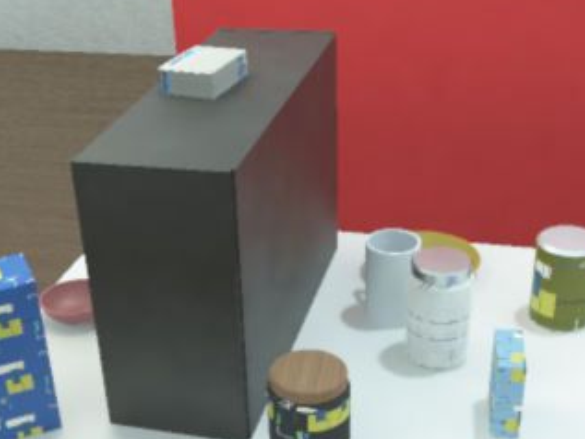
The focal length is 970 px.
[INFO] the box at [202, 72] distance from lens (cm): 104.2
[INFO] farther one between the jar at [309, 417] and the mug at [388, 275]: mug
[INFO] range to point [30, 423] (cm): 101.6
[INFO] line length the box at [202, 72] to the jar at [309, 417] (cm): 38.4
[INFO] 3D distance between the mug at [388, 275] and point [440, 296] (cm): 10.9
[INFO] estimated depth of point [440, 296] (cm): 107.3
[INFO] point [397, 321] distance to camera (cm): 119.8
